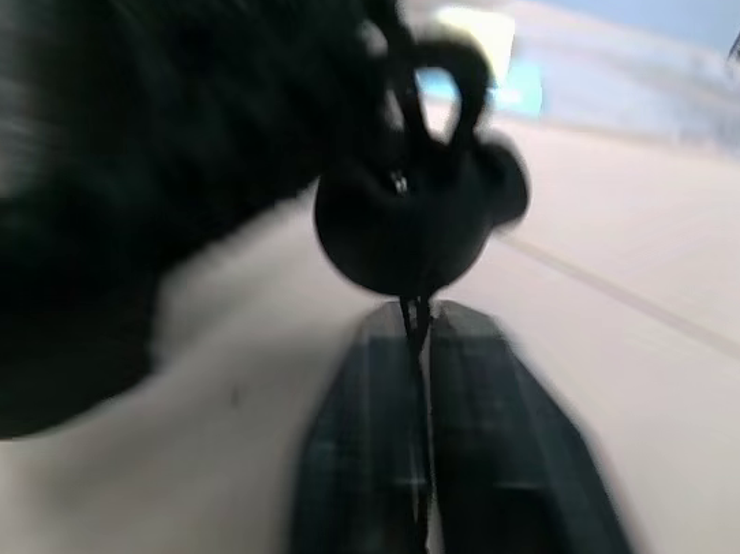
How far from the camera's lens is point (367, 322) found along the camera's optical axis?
8.8cm

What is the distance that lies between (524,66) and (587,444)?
13.79 inches

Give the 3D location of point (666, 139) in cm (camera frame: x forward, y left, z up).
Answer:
(31.7, -17.7, 8.2)

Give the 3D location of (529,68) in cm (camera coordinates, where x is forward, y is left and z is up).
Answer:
(36.1, -10.8, 14.2)

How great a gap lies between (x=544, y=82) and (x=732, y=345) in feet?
0.72

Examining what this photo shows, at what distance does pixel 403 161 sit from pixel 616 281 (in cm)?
15.3

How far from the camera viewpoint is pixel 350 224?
8.6 cm

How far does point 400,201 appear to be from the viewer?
81mm

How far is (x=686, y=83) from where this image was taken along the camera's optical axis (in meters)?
0.38

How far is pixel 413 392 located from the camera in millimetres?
69

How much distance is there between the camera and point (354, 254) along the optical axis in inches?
3.51

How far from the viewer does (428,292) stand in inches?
3.60

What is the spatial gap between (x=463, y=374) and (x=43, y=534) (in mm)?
90

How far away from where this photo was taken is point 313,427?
0.07 meters

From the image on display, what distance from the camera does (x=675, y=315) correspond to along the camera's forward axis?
19.5 cm

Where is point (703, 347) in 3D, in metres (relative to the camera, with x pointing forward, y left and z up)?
(0.185, -0.115, -0.024)
